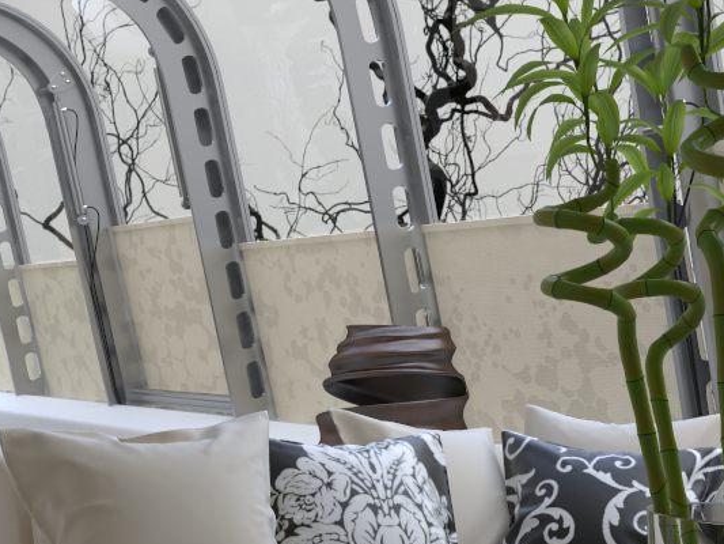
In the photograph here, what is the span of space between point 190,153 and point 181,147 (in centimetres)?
7

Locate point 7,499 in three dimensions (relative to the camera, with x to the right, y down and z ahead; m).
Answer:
(-0.79, 0.51, 2.65)

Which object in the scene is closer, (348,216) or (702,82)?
(702,82)

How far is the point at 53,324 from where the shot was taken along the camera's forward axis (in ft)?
29.6

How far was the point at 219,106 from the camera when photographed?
22.4 ft

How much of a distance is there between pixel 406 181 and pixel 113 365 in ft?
10.6

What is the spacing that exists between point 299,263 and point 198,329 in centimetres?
123

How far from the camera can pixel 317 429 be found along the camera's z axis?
6305mm

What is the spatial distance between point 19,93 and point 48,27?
1.08 m

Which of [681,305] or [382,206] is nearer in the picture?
[681,305]

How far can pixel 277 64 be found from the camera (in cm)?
638

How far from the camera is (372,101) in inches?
220

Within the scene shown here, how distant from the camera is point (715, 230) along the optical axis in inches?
48.0

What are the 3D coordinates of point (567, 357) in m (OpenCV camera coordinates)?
(0.88, 0.37, 5.21)

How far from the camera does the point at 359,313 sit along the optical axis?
6.22 m

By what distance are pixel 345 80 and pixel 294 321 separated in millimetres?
1419

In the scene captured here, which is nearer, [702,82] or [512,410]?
[702,82]

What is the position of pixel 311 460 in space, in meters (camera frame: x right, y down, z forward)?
(-0.12, 0.43, 2.74)

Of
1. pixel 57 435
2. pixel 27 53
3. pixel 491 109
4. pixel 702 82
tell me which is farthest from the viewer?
pixel 27 53

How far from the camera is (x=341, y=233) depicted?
618 centimetres

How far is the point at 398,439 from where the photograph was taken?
2.99 metres

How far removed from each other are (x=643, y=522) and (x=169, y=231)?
16.5ft

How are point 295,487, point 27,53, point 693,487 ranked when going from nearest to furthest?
point 295,487 < point 693,487 < point 27,53
